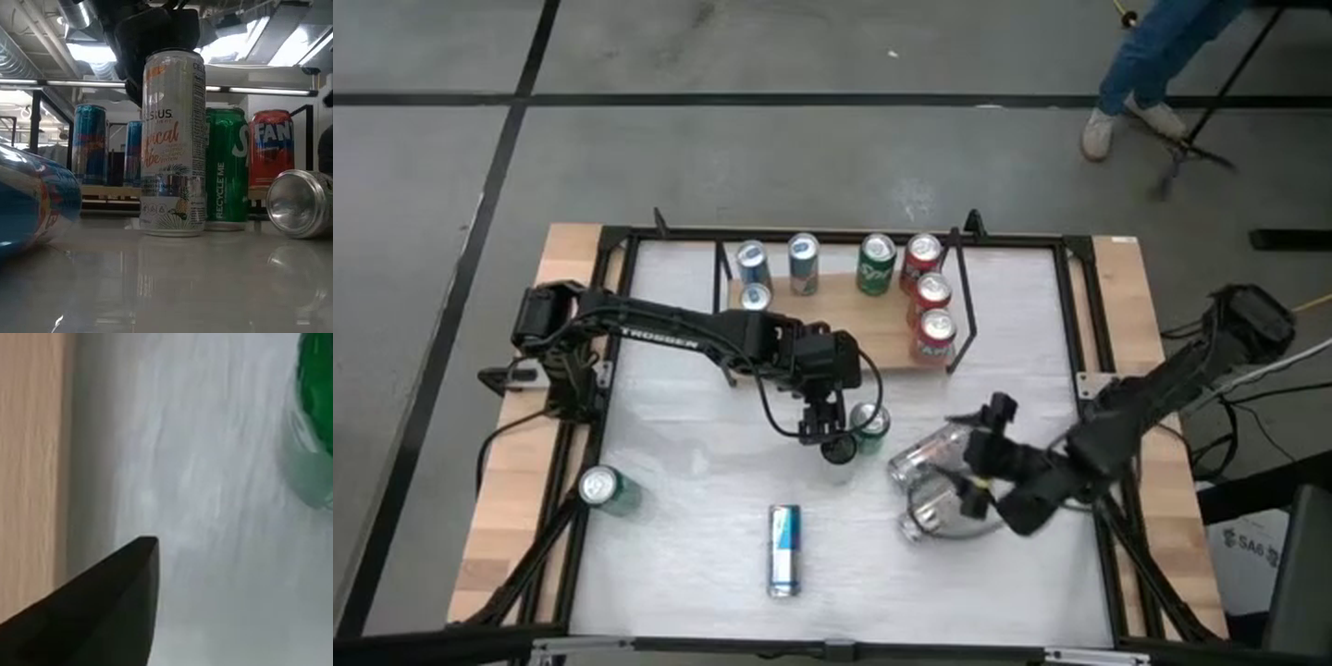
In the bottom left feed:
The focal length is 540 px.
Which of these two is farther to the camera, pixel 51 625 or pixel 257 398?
pixel 257 398

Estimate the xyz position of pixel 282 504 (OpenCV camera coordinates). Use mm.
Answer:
(49, 2, 223)

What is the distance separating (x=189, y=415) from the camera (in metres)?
0.231

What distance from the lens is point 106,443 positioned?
0.235m

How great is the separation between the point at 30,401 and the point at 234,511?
92 mm

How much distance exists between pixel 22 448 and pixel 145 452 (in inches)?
2.24

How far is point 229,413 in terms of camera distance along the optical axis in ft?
0.752

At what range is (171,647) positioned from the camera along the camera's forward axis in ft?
0.736

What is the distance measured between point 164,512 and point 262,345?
0.085 metres

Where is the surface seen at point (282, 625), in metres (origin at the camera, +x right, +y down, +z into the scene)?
(0.048, 0.051, 0.219)

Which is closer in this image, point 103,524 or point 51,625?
point 51,625

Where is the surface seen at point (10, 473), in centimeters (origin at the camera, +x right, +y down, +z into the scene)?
(-5.3, -1.0, 19.3)

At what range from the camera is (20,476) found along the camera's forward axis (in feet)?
0.631

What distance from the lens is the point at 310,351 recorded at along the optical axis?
11.3 cm

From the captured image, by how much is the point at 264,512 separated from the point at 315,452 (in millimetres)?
92

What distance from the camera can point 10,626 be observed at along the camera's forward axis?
7.2 cm

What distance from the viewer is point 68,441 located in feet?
0.651

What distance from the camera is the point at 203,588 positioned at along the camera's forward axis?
225 mm

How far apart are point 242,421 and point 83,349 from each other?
3.08 inches

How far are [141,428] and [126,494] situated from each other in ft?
0.096
